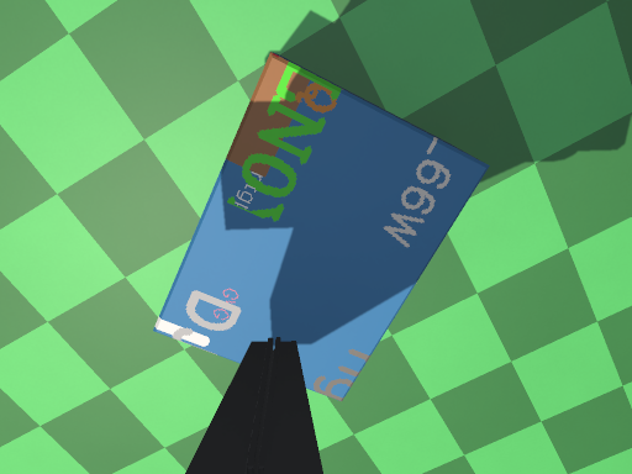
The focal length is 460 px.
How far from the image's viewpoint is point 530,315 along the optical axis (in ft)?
0.51

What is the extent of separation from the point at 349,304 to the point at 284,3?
0.08 m

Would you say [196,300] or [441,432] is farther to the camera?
[441,432]

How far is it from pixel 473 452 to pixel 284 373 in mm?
123

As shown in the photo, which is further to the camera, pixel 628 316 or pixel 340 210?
pixel 628 316

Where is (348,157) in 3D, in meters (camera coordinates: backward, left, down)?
(-0.102, -0.007, -0.018)

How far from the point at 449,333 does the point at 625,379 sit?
0.232 ft

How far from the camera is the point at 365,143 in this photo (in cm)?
10.1

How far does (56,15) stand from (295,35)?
0.06m

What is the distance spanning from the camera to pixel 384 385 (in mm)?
165

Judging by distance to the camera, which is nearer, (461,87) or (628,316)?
(461,87)

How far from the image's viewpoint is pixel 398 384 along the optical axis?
16.5cm

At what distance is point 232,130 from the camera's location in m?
0.13

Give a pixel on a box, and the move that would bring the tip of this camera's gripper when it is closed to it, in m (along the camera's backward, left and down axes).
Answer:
(315, 227), offset (0.000, -0.009, -0.032)

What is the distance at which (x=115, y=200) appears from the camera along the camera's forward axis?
0.14 meters

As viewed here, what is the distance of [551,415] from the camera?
17.3 centimetres

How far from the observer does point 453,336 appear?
0.521 ft

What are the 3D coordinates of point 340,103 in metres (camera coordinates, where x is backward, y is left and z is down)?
(-0.098, -0.005, -0.029)
